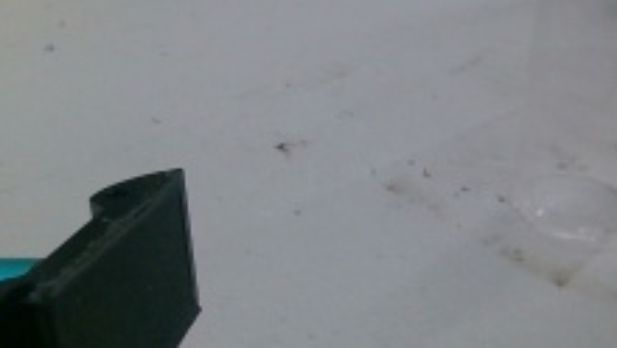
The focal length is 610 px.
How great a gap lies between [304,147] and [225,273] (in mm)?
79

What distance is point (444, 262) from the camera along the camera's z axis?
0.192 m

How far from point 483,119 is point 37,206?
0.183 m

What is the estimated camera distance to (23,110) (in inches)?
10.86

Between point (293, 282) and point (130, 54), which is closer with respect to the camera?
point (293, 282)

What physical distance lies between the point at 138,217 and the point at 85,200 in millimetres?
146

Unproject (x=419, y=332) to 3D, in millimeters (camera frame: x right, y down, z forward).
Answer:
(31, 45, 168)

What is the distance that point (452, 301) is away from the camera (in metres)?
0.177

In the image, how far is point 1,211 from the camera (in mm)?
216

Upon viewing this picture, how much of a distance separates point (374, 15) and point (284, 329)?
0.859 ft

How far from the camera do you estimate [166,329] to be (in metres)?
0.092

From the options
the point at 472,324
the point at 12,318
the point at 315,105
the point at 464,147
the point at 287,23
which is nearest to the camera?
the point at 12,318

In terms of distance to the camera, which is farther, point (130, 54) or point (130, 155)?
point (130, 54)

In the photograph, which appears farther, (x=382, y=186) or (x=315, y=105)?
(x=315, y=105)

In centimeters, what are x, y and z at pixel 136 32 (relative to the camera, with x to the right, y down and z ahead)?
(-9.3, -7.8, 35.3)

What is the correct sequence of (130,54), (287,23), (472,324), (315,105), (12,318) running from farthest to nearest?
(287,23), (130,54), (315,105), (472,324), (12,318)

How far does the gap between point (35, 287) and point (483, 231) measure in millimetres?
164

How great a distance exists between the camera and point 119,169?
0.237 metres

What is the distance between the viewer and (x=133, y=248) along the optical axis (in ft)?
0.271

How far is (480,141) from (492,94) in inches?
2.00

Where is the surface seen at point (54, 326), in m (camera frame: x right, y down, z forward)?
(-0.026, 0.016, 0.066)

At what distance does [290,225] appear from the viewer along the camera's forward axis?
0.209m

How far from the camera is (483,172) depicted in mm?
236
